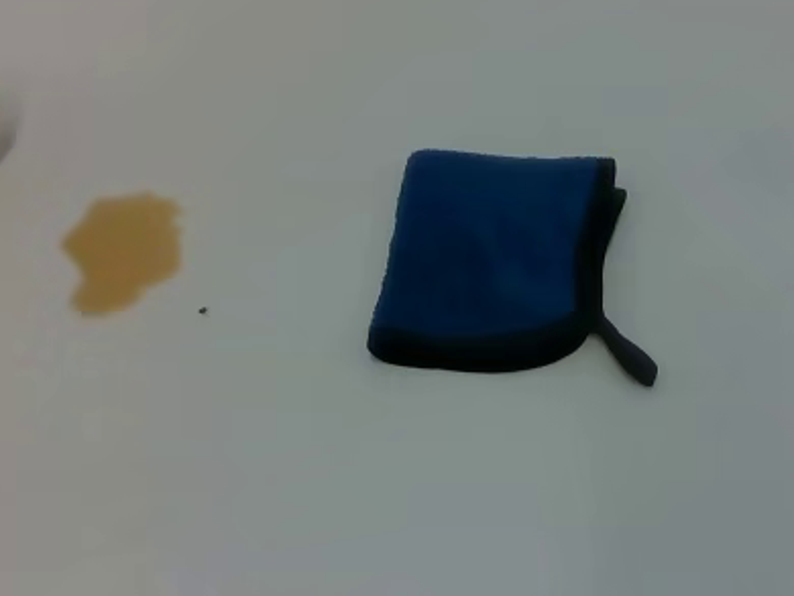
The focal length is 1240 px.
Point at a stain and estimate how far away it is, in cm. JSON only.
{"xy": [123, 247], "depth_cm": 61.3}
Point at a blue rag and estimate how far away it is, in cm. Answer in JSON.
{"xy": [499, 247], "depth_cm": 59.0}
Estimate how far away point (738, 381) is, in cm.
55.8
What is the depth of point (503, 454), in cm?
54.3
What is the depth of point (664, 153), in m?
0.63
